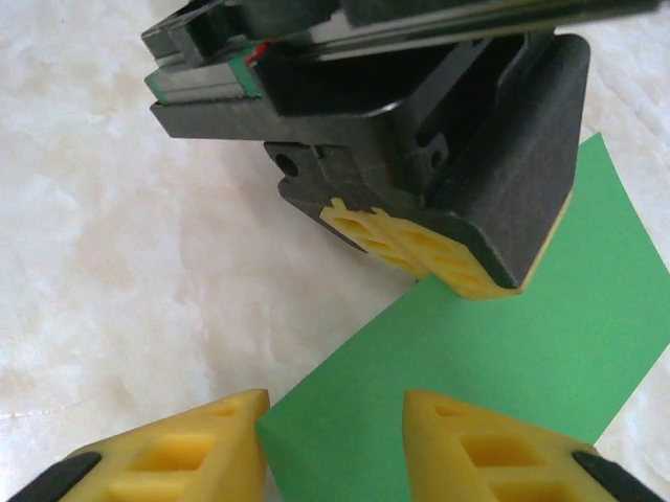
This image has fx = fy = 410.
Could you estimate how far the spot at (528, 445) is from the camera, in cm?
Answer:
6.8 cm
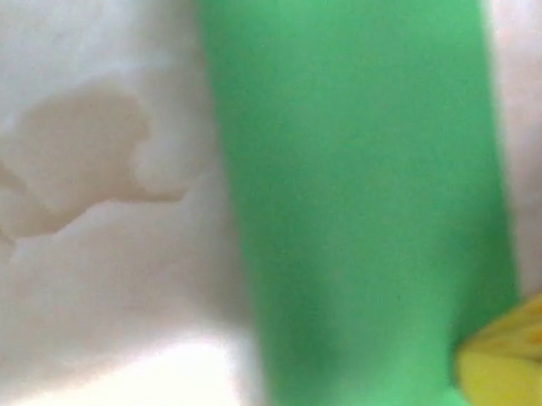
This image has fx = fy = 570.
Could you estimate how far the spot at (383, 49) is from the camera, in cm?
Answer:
14.4 cm
